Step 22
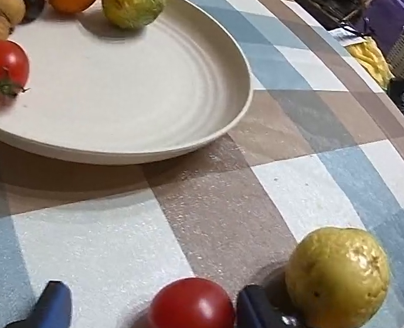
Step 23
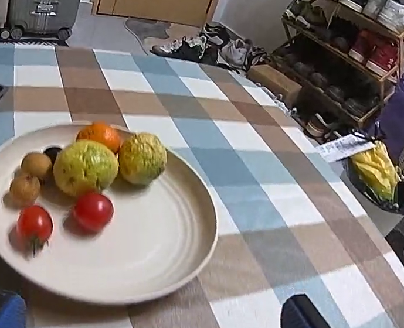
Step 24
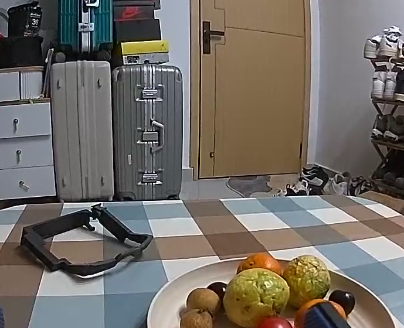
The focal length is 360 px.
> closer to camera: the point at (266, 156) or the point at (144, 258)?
The point at (144, 258)
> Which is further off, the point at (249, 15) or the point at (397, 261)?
The point at (249, 15)
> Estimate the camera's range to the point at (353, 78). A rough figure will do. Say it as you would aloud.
Two hundred thirty centimetres
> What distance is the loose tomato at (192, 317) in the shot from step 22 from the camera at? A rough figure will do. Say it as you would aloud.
Eleven centimetres
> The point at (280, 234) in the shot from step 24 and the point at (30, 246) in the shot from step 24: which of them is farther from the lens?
The point at (280, 234) in the shot from step 24
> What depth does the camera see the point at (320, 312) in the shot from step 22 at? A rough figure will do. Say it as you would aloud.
Thirteen centimetres
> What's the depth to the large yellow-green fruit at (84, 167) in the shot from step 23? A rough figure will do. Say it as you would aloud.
Twenty-seven centimetres
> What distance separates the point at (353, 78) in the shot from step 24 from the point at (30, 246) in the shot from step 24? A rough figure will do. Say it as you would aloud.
Two hundred forty centimetres
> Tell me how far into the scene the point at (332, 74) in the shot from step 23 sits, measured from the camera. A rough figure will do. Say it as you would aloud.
One hundred seventy centimetres
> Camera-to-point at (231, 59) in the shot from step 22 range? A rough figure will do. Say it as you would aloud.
Twenty-four centimetres
